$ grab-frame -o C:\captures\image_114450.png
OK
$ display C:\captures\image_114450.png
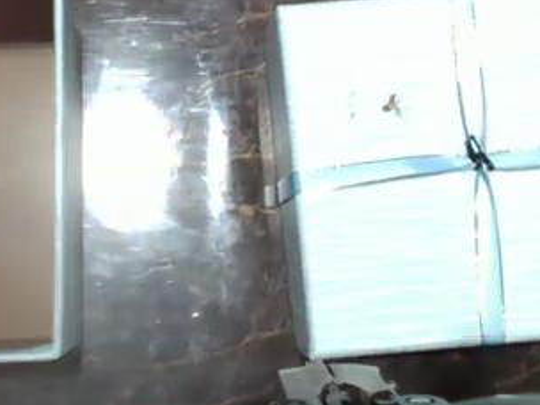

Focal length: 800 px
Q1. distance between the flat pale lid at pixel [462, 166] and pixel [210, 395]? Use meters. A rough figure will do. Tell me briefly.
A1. Straight line: 0.15 metres.

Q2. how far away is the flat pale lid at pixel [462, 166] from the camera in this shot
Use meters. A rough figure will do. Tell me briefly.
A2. Depth: 0.35 metres.

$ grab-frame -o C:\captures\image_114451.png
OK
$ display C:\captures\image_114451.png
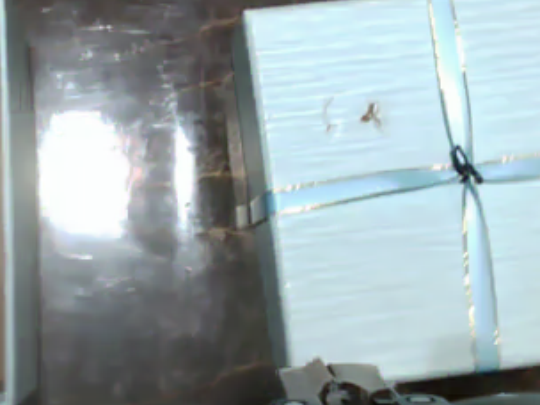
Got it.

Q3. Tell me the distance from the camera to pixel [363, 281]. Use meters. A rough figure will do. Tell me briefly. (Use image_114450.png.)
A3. Roughly 0.34 metres.

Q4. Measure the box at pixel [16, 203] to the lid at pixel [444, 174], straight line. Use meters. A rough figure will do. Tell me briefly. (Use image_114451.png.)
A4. Roughly 0.16 metres.

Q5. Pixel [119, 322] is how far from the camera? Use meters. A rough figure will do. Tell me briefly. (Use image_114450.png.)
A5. Maybe 0.35 metres.

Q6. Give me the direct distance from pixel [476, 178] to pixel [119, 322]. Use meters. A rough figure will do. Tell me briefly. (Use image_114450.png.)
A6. Best guess: 0.17 metres.

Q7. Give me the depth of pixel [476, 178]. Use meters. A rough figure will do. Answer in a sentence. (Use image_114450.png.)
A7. The depth is 0.35 metres.

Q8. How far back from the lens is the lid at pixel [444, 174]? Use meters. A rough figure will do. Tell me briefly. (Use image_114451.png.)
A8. Somewhere near 0.31 metres.

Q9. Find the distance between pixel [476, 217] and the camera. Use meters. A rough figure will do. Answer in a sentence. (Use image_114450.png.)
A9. The camera is 0.35 metres from pixel [476, 217].

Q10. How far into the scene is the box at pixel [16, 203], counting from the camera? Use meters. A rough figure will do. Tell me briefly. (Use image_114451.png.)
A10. Roughly 0.28 metres from the viewpoint.

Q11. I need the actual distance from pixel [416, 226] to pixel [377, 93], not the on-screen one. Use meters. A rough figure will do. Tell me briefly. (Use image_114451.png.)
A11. Roughly 0.05 metres.

